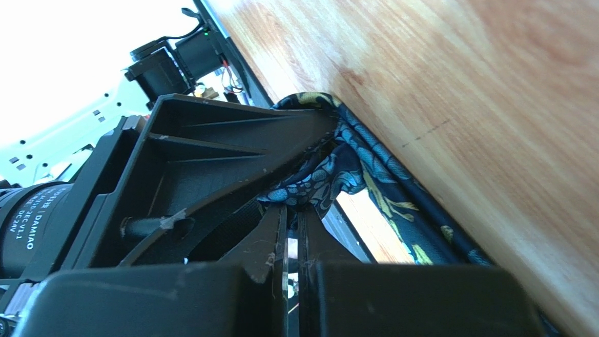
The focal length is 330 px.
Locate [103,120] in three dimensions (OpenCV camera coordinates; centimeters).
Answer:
(-25.9, -6.3, 43.2)

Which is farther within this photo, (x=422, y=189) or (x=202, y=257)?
(x=202, y=257)

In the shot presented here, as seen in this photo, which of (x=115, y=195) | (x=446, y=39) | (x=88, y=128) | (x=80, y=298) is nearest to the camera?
(x=80, y=298)

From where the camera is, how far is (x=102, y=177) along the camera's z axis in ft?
0.42

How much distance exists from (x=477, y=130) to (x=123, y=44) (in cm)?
85.6

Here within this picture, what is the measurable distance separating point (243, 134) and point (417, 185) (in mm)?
77

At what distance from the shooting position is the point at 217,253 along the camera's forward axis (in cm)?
15.6

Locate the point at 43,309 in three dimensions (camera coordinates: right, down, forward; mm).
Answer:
(-25, 14, 31)

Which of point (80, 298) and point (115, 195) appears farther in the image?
point (115, 195)

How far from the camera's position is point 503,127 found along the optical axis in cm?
6.1

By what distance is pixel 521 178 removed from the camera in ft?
0.21

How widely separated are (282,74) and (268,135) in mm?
101

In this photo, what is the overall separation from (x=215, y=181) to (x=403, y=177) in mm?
71

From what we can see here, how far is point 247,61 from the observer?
14.86 inches

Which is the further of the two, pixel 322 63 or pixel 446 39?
pixel 322 63

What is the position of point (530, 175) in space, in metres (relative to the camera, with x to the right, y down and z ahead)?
(0.042, 0.001, 0.060)

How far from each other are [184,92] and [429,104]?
481 millimetres

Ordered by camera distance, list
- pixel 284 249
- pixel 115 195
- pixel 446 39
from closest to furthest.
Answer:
1. pixel 446 39
2. pixel 284 249
3. pixel 115 195

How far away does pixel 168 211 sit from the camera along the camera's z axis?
126 mm

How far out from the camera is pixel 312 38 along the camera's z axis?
0.431 ft

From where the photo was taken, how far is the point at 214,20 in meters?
0.49

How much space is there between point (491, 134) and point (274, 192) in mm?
90

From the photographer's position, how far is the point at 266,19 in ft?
0.61
